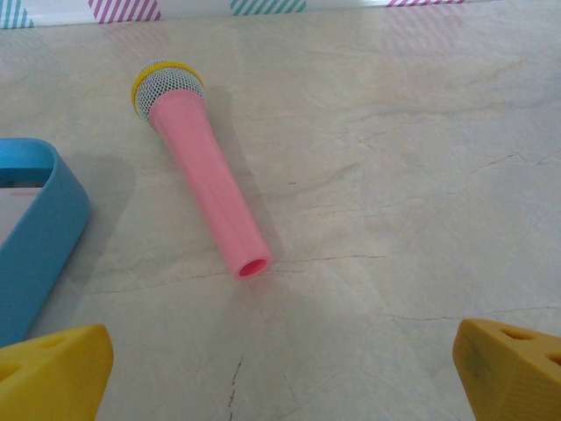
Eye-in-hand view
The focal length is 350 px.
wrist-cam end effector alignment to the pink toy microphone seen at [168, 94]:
7.3 centimeters to the left; 4.2 centimeters up.
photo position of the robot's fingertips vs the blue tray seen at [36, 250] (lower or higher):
Lower.
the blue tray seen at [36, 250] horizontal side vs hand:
Left.
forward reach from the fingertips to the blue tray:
7.7 centimeters.
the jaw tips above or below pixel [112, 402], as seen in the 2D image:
Above.
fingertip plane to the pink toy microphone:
16.6 centimeters.
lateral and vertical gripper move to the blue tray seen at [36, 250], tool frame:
12.2 centimeters to the left; 2.1 centimeters down.
